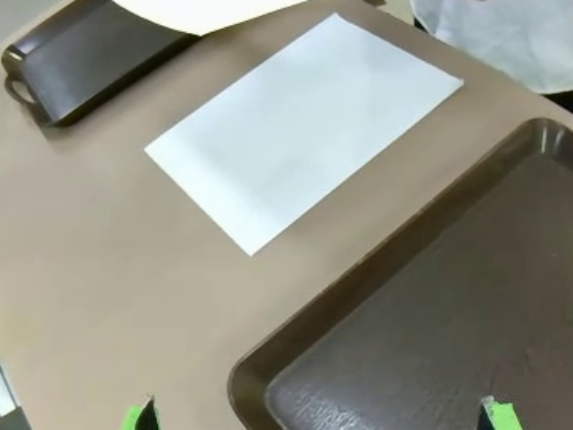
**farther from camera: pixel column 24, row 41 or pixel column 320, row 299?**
That's pixel column 24, row 41.

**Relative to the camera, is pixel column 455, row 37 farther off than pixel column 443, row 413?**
yes

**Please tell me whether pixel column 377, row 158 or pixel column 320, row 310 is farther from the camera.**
Pixel column 377, row 158 lies farther out.

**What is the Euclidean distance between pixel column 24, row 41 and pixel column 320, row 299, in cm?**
Somewhere around 69.3 centimetres.

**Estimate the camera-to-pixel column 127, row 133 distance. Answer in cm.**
66.2 centimetres or so.

